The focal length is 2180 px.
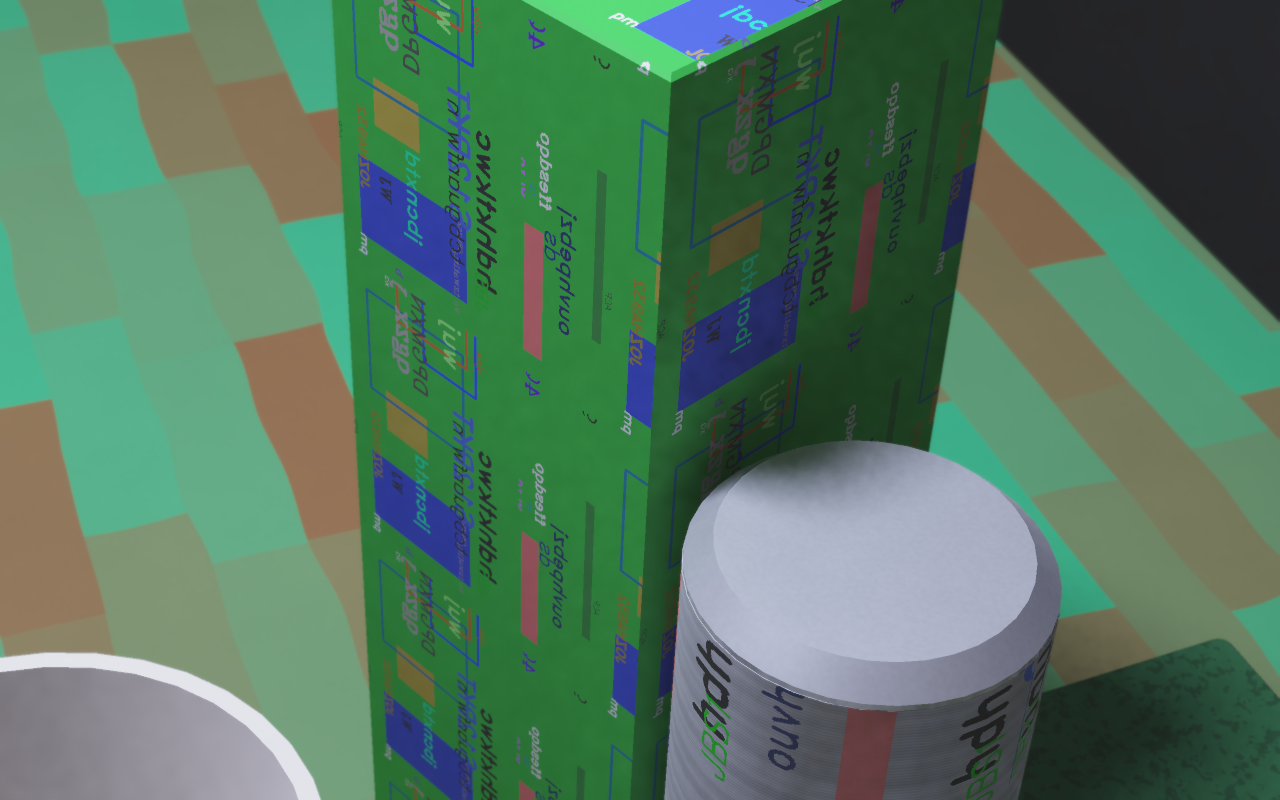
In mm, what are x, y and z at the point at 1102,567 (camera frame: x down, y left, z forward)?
(38, -106, 497)

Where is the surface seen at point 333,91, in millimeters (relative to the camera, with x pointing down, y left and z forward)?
(-91, 91, 644)

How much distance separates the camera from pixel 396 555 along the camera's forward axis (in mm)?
381

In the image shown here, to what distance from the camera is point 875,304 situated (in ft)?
1.107

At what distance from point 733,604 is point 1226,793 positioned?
0.158 meters

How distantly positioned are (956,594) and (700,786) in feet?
0.158

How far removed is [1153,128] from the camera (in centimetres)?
93.6

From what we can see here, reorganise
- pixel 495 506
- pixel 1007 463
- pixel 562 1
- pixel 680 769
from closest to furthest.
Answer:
pixel 562 1 → pixel 680 769 → pixel 495 506 → pixel 1007 463

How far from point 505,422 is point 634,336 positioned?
42 mm

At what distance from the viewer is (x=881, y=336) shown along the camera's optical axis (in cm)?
34.4

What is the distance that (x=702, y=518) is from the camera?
1.011 feet

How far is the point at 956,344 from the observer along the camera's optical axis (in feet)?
1.839

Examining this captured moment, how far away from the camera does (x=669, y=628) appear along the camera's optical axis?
340 mm

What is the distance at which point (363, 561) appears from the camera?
0.391 meters

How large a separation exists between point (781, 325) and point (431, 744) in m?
0.127

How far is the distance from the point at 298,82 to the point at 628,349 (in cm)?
36.8

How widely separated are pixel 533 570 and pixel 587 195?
0.254ft

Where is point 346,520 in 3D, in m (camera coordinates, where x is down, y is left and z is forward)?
(0.028, 0.067, 0.499)

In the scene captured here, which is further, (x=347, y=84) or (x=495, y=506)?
(x=495, y=506)

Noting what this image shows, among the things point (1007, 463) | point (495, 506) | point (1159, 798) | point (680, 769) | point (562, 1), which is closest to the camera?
point (562, 1)

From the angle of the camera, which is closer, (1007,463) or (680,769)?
(680,769)

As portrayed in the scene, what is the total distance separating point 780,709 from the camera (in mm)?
290

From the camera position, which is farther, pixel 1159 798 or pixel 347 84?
pixel 1159 798
